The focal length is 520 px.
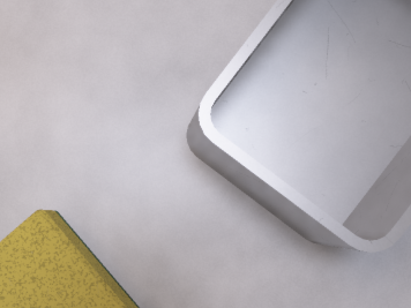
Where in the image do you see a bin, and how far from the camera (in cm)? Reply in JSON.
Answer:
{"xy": [374, 77], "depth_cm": 27.4}

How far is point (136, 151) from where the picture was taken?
0.848ft

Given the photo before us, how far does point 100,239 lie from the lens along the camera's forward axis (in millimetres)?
251

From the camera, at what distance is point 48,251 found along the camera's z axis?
0.21m

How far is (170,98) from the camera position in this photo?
10.38 inches

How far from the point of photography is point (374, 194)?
257 millimetres

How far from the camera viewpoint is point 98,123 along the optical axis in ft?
0.85

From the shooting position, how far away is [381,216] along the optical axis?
0.758 ft

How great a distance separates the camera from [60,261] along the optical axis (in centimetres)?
21.0
